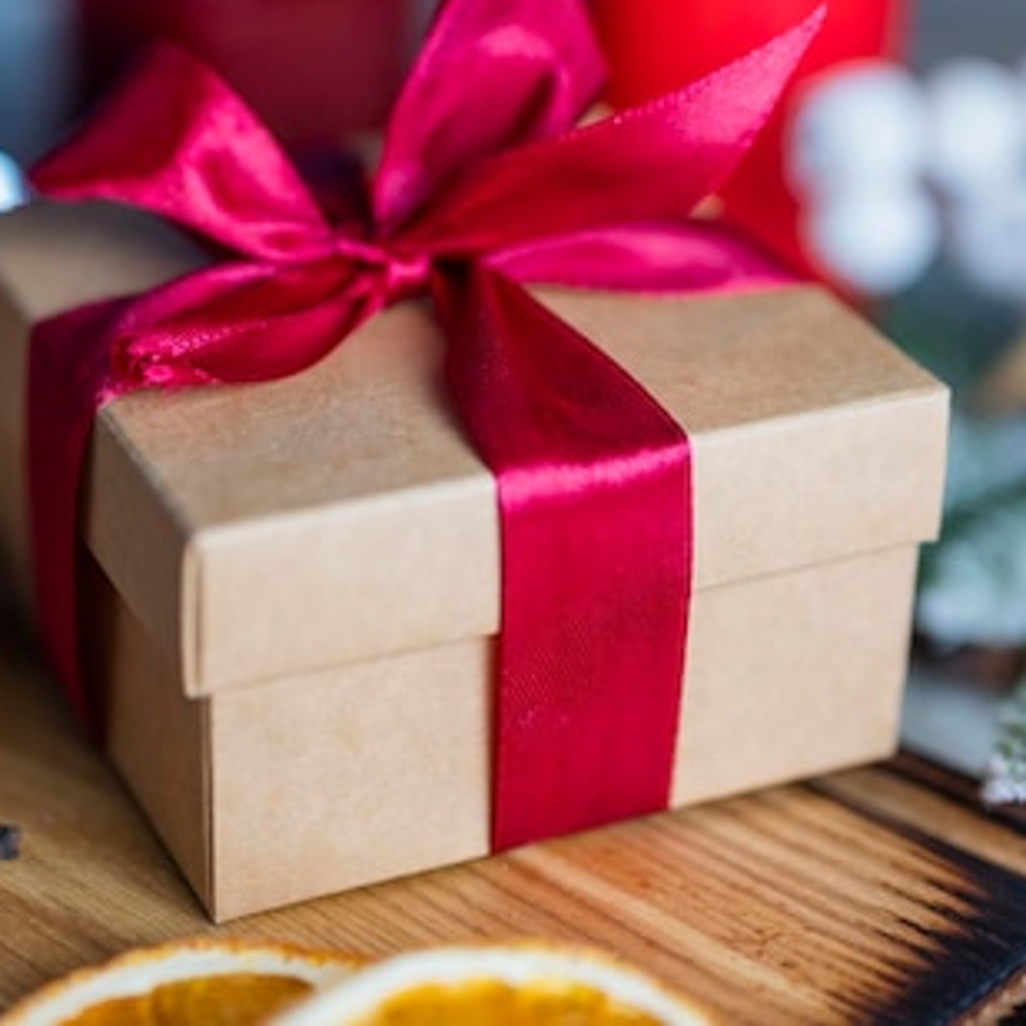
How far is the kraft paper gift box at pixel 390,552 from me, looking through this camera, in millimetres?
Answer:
Approx. 419 millimetres
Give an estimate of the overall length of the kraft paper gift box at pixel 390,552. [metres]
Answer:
Approx. 0.107 metres
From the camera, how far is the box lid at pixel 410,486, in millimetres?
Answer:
Approx. 420 millimetres
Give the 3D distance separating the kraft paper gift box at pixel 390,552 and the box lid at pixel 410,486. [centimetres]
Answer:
Approx. 0.8 centimetres
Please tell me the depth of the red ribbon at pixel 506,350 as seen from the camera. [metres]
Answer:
Approx. 0.443 metres
